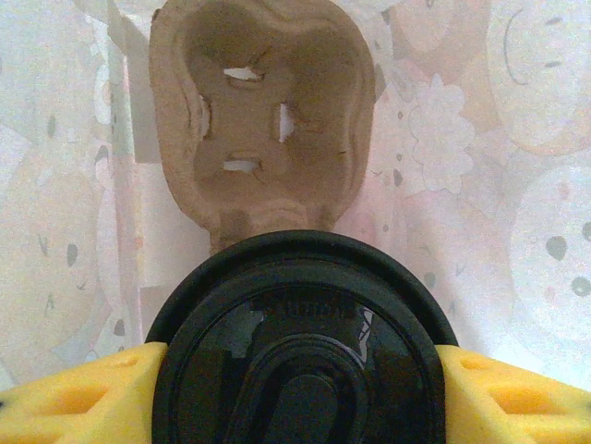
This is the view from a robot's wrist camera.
The camera's distance to point (x=423, y=414) comes out to 80mm.
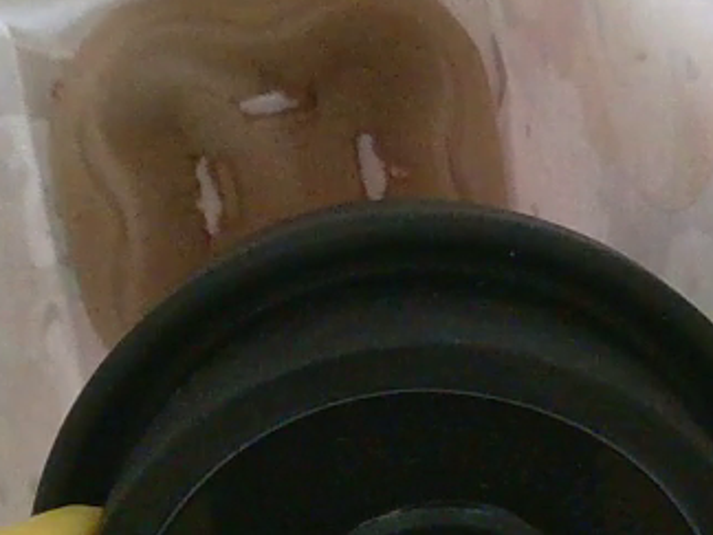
The camera's distance to point (x=403, y=351) comes out to 77mm.
